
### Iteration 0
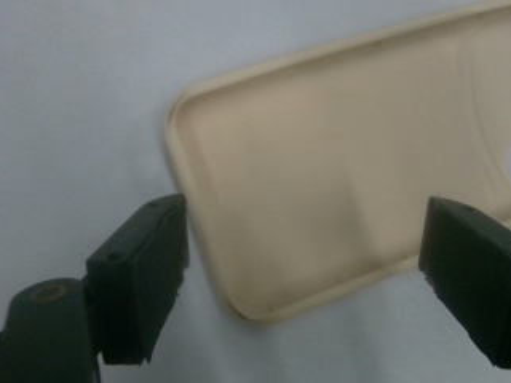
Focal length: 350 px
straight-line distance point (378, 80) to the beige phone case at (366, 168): 3 centimeters.

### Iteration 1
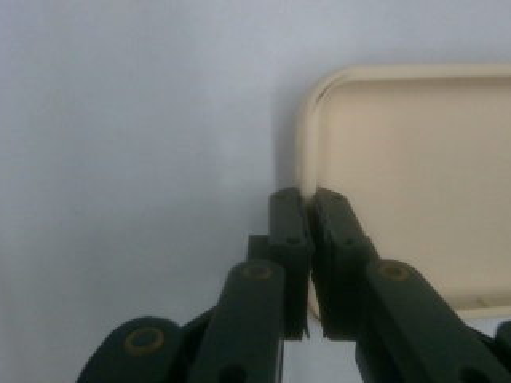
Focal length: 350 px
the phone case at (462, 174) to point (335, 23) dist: 7 centimeters.
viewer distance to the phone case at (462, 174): 12 centimeters.
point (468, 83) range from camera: 11 centimeters.
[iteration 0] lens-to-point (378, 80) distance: 13 centimeters.
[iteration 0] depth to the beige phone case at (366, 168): 13 centimeters.

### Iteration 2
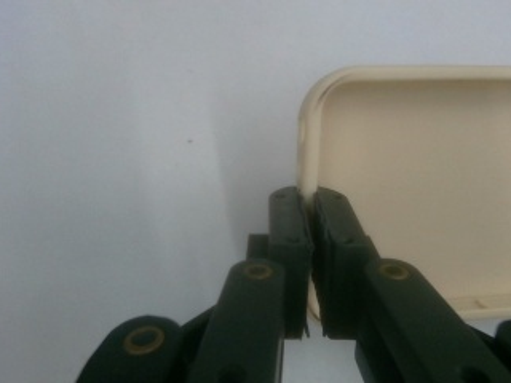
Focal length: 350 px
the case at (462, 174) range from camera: 14 centimeters.

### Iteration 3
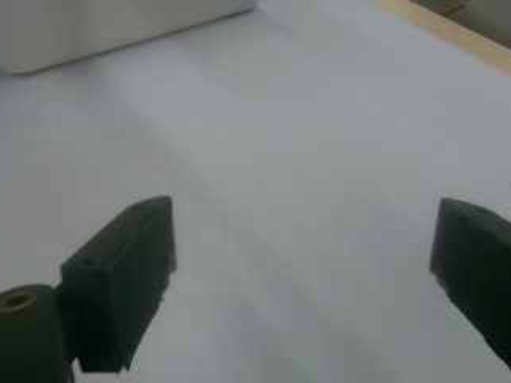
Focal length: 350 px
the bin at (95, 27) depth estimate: 30 centimeters.
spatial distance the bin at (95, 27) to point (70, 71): 4 centimeters.
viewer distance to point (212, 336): 18 centimeters.

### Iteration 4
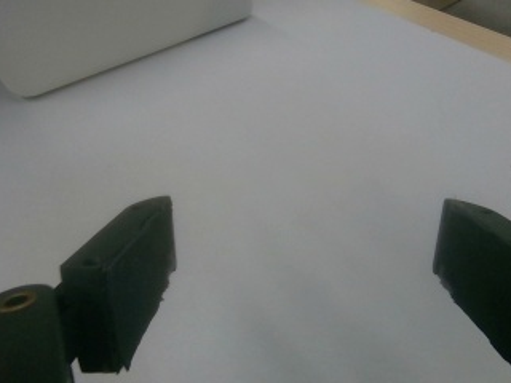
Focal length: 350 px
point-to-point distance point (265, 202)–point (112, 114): 16 centimeters.
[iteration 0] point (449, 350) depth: 13 centimeters.
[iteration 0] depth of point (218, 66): 12 centimeters.
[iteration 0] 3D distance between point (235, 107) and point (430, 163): 8 centimeters.
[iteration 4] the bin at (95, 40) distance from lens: 32 centimeters.
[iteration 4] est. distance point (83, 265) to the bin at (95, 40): 31 centimeters.
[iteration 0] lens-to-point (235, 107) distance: 12 centimeters.
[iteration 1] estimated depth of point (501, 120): 12 centimeters.
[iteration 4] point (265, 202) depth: 24 centimeters.
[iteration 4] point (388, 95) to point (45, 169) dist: 29 centimeters.
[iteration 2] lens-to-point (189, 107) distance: 16 centimeters.
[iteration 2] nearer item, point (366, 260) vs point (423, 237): Point (366, 260).
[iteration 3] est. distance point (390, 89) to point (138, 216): 29 centimeters.
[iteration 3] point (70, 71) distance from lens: 31 centimeters.
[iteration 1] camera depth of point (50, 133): 11 centimeters.
